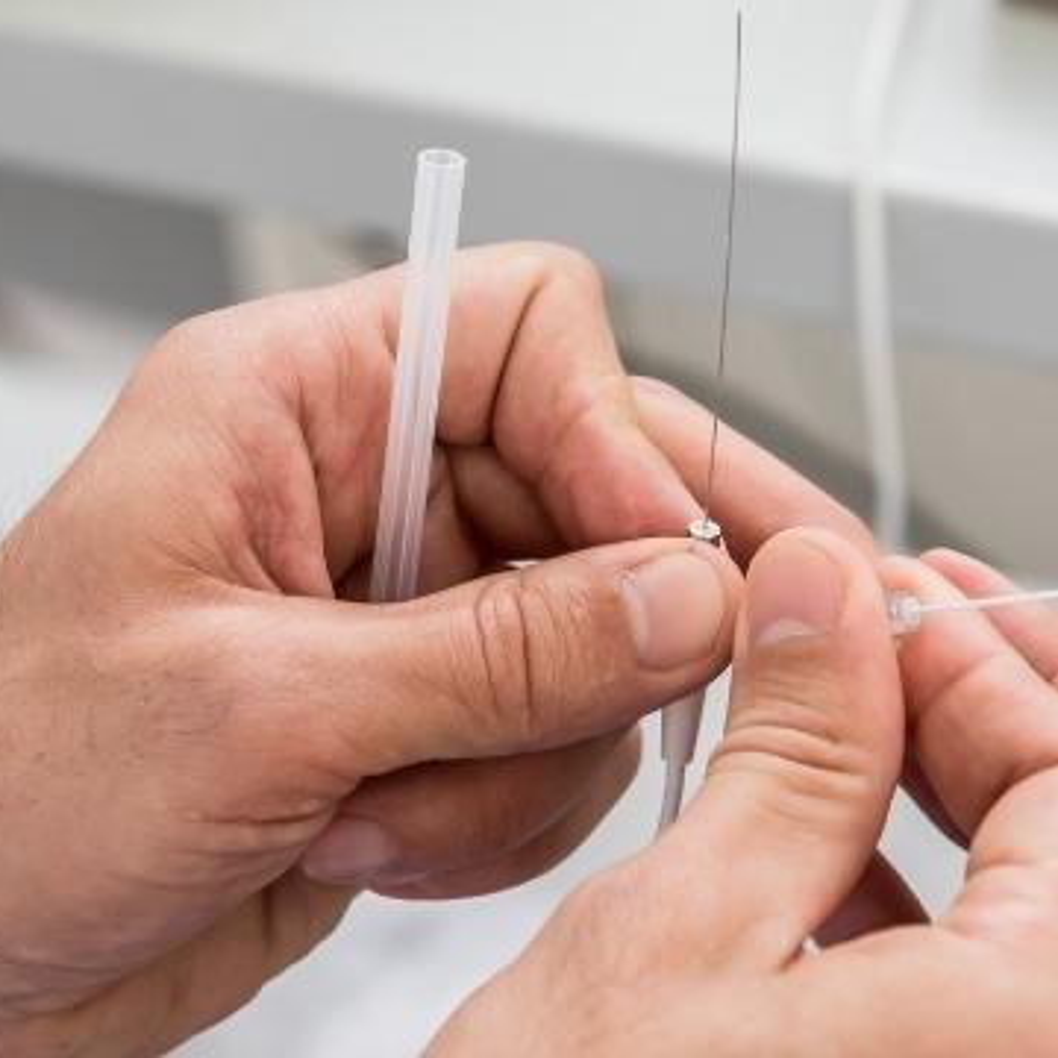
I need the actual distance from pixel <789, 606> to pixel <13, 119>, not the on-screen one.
About 27.7 centimeters
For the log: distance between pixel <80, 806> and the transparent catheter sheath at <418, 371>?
About 7.9 centimeters
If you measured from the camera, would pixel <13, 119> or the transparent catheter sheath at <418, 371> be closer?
The transparent catheter sheath at <418, 371>
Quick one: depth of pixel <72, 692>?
About 74.8 centimeters
